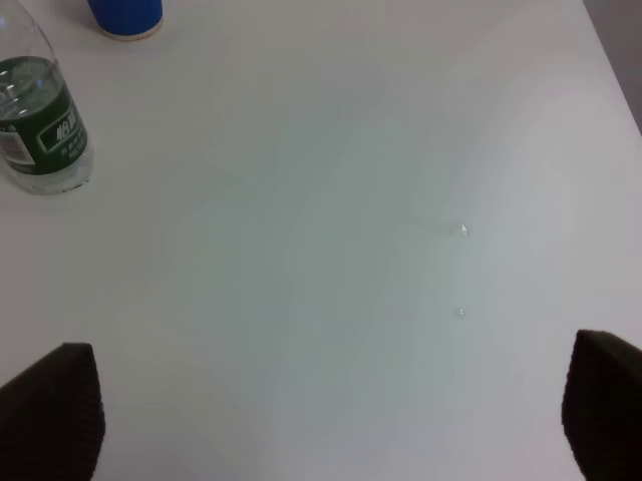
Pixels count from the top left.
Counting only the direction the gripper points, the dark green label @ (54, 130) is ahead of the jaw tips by 29.5 cm.
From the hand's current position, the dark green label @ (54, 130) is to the left.
